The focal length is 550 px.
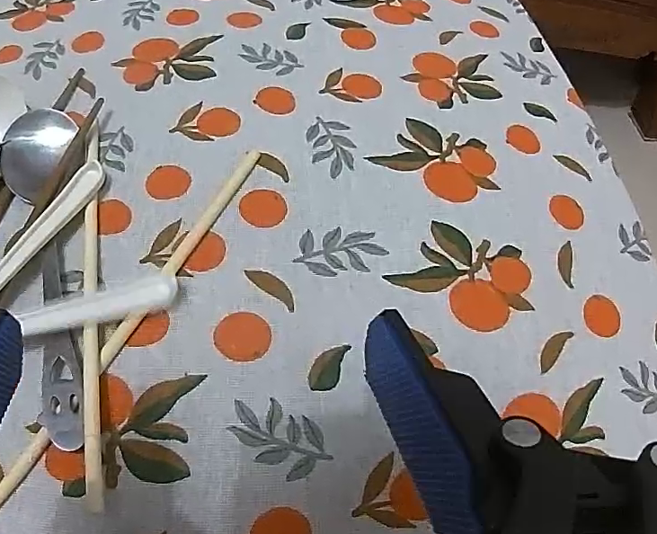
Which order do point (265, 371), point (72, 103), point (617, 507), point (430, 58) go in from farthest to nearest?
point (430, 58) > point (72, 103) > point (265, 371) > point (617, 507)

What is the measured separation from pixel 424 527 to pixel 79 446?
0.409ft

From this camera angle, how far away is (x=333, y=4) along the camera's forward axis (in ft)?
1.10

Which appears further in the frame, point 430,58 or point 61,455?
point 430,58

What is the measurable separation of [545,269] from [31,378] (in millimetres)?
222

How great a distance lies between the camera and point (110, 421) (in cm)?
18.5

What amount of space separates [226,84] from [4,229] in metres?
0.14

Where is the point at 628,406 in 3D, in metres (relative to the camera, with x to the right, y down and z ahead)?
(0.134, 0.064, 0.212)

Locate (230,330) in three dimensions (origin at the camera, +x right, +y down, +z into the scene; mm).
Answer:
(-37, 25, 211)

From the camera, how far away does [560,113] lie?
303 mm

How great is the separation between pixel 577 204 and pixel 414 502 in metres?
0.17

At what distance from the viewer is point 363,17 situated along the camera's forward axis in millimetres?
330

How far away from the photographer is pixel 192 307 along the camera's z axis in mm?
213

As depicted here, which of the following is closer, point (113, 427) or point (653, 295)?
point (113, 427)

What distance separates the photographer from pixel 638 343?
0.23m

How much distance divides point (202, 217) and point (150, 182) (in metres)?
0.03

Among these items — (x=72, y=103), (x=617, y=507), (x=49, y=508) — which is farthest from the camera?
(x=72, y=103)

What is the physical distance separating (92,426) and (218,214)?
0.11m

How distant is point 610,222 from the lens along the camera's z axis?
0.26 m

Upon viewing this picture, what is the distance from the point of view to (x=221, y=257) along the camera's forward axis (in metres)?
0.23

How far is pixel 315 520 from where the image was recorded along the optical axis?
0.585ft

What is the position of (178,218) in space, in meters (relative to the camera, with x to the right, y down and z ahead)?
(-0.065, -0.021, 0.234)
